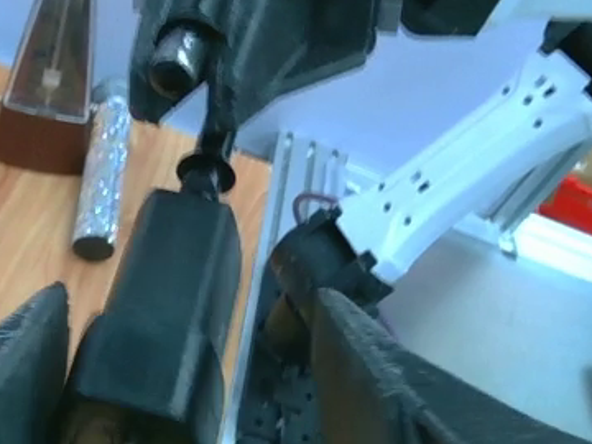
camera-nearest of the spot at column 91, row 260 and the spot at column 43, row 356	the spot at column 43, row 356
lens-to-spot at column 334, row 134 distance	87 centimetres
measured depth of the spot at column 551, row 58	51 centimetres
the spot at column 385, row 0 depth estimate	20 centimetres
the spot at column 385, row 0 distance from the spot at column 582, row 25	34 centimetres
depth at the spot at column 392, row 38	78 centimetres
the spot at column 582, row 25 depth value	50 centimetres
